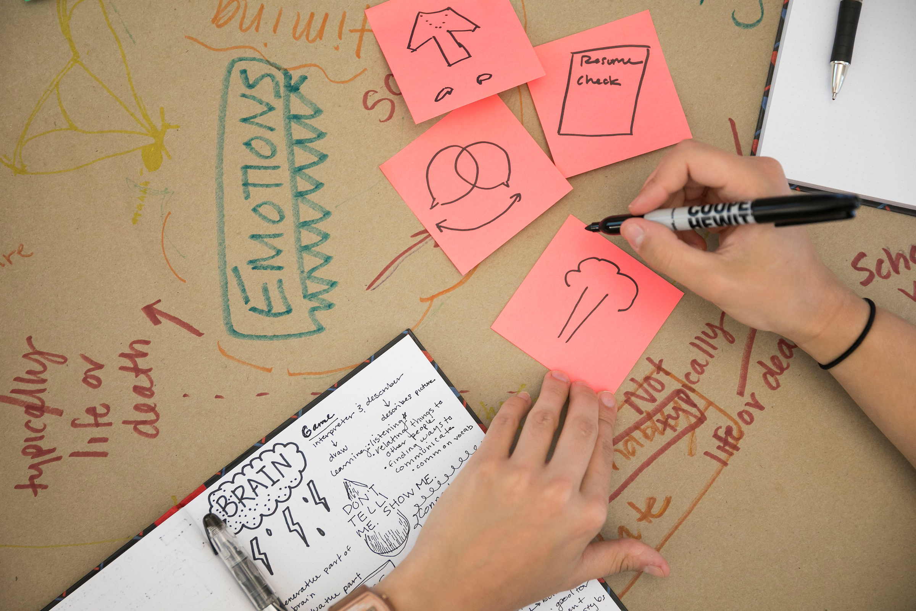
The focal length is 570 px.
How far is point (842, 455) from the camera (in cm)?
32.8
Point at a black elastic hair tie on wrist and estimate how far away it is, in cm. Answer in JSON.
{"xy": [857, 341], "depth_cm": 31.0}
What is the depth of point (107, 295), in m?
0.318
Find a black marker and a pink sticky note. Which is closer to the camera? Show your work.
Black marker: pixel (747, 212), depth ~ 27.0 cm
Pink sticky note: pixel (475, 180), depth ~ 33.0 cm
Compare the depths: 27.0 < 33.0
Answer: black marker
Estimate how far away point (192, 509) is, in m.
0.307
